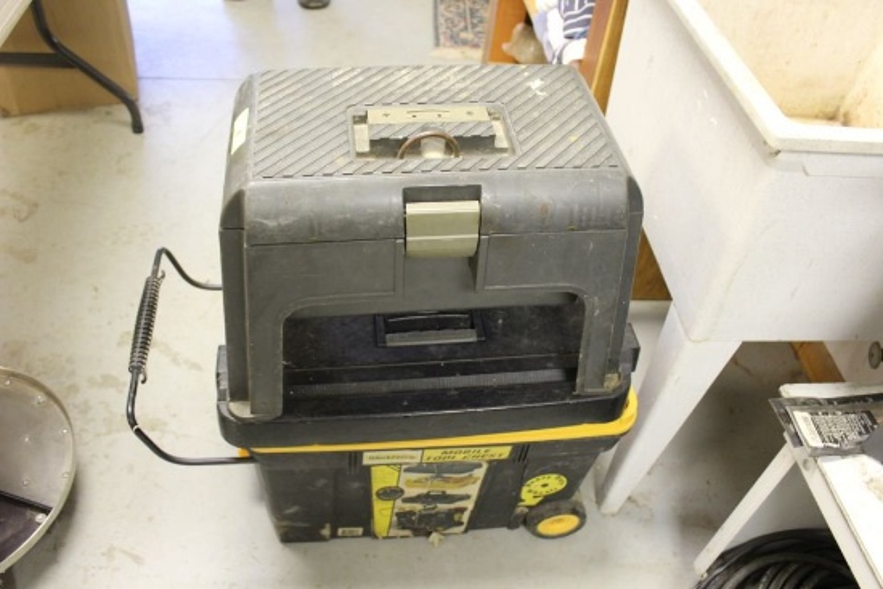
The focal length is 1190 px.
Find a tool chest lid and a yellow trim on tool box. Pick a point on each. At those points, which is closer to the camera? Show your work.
Tool chest lid: at (418, 143), depth ≈ 135.6 cm
Yellow trim on tool box: at (484, 437), depth ≈ 150.5 cm
Compare the depths: 135.6 < 150.5
Closer to the camera: tool chest lid
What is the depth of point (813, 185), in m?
1.300
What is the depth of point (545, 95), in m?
1.452
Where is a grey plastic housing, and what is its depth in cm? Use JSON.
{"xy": [365, 194], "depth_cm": 129.1}
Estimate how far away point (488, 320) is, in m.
1.521
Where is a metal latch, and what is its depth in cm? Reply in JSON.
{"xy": [442, 228], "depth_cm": 129.7}
